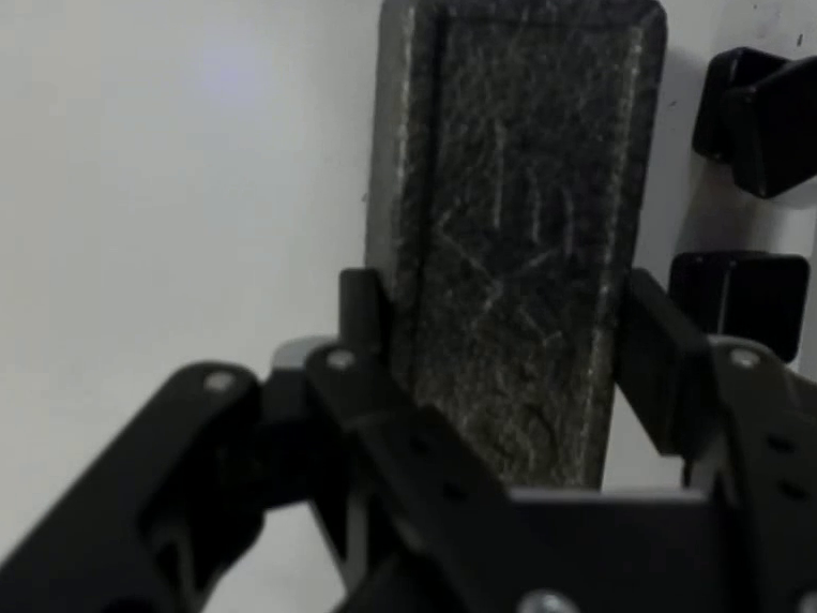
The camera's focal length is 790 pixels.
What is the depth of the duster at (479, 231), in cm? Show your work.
Physical size ≈ 5.5 cm
Opposite edges: (366, 223), (636, 243)
Size in pixels = √((636 - 366)² + (243 - 223)²) = 271 px
Depth = focal length × physical size / size in pixels = 790 × 5.5 / 271 = 16.0 cm
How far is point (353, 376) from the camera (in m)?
0.119
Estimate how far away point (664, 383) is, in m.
0.136
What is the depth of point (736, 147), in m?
0.221
